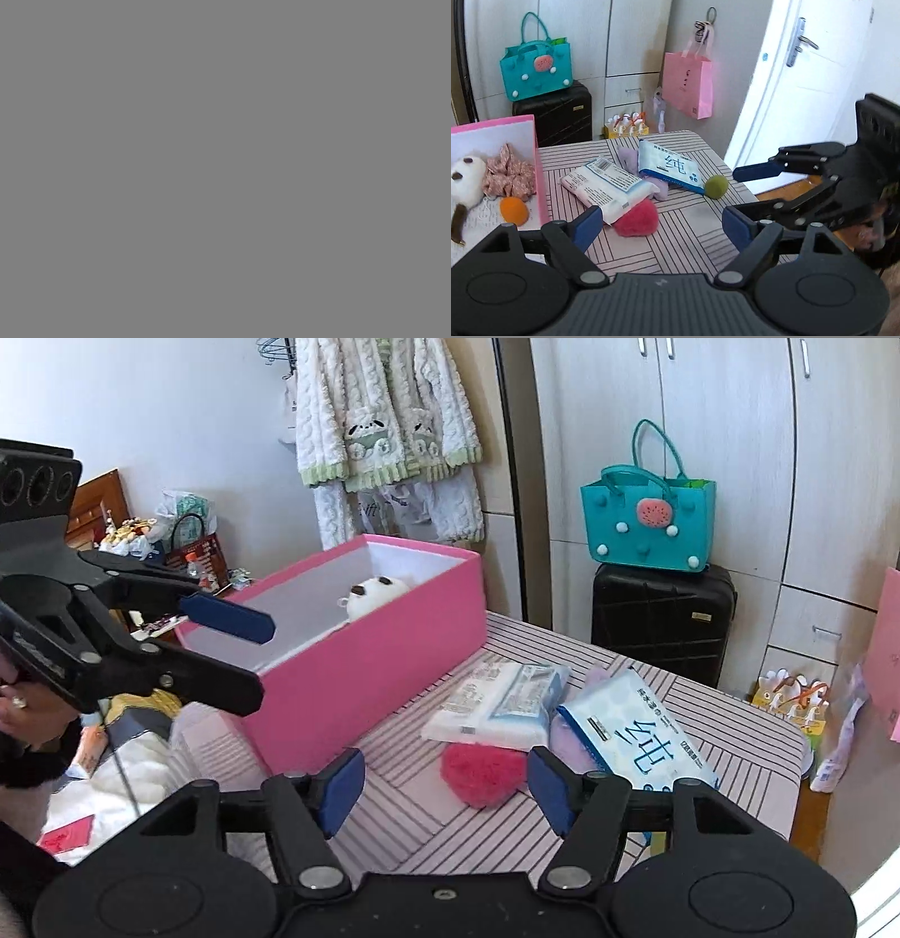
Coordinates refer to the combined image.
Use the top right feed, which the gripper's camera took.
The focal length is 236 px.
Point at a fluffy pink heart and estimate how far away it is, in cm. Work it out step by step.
Position in the image: (637, 217)
Edge pixels: (622, 236), (657, 209)
Size in pixels = sqrt((657 - 622)^2 + (236 - 209)^2) = 44 px
Physical size ≈ 6.1 cm
Distance from the camera = focal length * physical size / size in pixels = 236 * 6.1 / 44 = 32.7 cm
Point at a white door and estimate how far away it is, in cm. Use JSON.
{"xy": [800, 71], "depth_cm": 85.4}
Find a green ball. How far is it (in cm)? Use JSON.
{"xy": [716, 186], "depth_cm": 38.8}
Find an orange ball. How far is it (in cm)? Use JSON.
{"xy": [514, 210], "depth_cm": 27.3}
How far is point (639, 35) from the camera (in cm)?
113.0
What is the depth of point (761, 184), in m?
1.318
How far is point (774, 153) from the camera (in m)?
1.155
